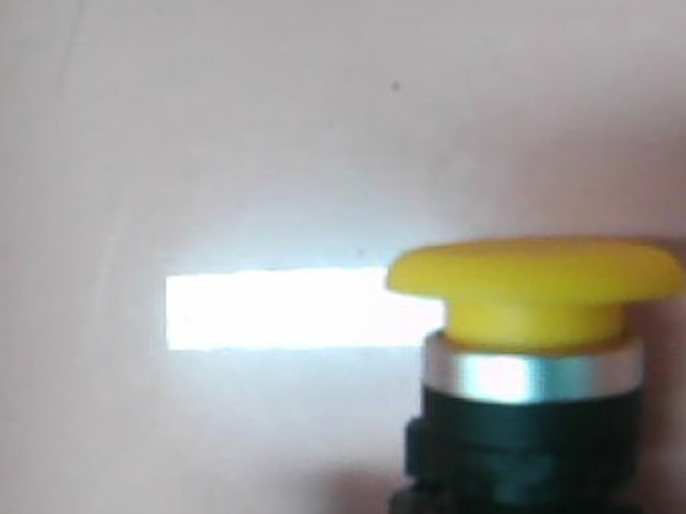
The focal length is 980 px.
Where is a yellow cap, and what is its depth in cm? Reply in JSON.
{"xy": [517, 293], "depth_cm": 11.6}
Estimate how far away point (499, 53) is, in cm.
15.0
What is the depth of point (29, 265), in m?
0.160
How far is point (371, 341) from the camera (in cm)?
15.4
